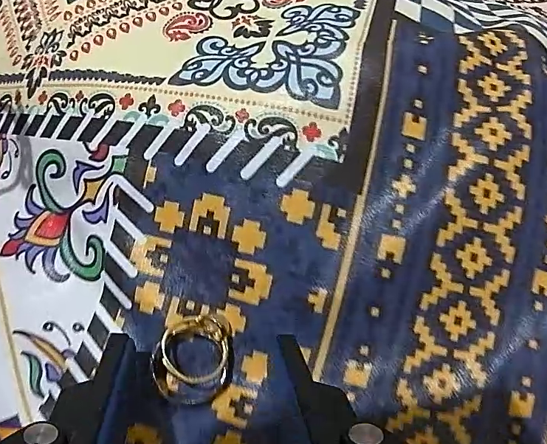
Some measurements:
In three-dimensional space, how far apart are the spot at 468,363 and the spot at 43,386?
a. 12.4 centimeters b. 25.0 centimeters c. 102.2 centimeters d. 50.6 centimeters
a
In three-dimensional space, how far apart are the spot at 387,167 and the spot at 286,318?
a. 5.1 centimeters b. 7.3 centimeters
a
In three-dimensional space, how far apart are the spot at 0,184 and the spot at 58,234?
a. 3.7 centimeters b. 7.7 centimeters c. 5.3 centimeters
a
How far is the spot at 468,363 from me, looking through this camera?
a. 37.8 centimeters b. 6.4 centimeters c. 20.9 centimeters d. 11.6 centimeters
d
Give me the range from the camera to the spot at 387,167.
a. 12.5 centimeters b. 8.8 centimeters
a
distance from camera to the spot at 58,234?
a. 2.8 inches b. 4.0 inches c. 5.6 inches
c
